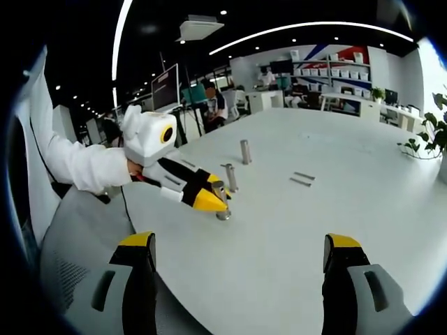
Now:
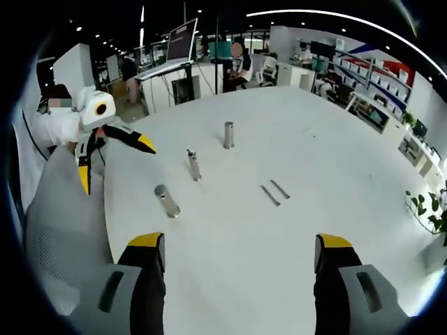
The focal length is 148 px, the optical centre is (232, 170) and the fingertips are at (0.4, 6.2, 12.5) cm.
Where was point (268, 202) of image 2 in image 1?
[301, 186]
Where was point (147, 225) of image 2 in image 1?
[200, 235]
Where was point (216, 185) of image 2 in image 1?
[253, 190]
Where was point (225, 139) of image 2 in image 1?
[244, 157]
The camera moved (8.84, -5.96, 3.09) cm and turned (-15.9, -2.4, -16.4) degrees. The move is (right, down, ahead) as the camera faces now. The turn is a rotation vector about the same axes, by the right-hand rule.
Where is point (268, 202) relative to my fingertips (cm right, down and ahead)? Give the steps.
Same point in image 1: (301, 186)
Lens distortion: too large to triangulate
Estimated depth ≈ 25.2 cm
Right of the camera ≈ 6.4 cm
Down from the camera ≈ 5.7 cm
Offset = (right, down, depth) − fingertips = (6.4, 5.7, 25.2) − (0.4, 6.2, 12.5) = (6.0, -0.5, 12.7) cm
Between the fingers? no
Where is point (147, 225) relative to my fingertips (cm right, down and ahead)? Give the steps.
Same point in image 1: (200, 235)
Lens distortion: too large to triangulate
Estimated depth ≈ 21.2 cm
Right of the camera ≈ -14.8 cm
Down from the camera ≈ 9.5 cm
Offset = (right, down, depth) − fingertips = (-14.8, 9.5, 21.2) − (0.4, 6.2, 12.5) = (-15.2, 3.3, 8.7) cm
Between the fingers? no
